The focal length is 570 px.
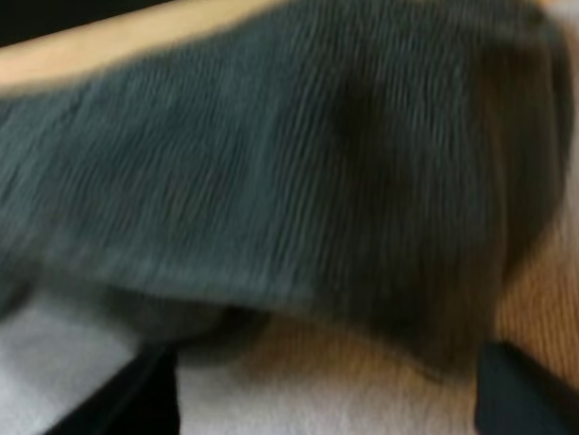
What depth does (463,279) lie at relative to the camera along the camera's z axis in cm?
17.6

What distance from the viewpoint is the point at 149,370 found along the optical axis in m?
0.091

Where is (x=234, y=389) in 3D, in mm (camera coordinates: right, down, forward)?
(-20, 61, 206)

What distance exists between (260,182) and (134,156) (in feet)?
0.136

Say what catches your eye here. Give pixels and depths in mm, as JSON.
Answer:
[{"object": "towel", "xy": [267, 159], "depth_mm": 171}]

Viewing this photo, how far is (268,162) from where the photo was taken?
0.559 ft

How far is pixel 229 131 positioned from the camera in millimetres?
179

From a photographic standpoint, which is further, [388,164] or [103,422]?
[388,164]

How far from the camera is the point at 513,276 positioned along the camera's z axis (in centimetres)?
20.8

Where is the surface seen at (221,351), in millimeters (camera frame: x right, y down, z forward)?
(-25, 49, 210)

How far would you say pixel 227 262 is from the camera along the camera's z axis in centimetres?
16.3

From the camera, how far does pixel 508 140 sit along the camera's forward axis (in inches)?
7.61

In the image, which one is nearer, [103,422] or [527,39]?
[103,422]

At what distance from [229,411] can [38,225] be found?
0.090 m

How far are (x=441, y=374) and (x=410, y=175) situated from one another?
0.234 ft

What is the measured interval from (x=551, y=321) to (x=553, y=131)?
67 millimetres

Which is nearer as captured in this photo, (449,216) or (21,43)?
(449,216)

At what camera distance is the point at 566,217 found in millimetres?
216
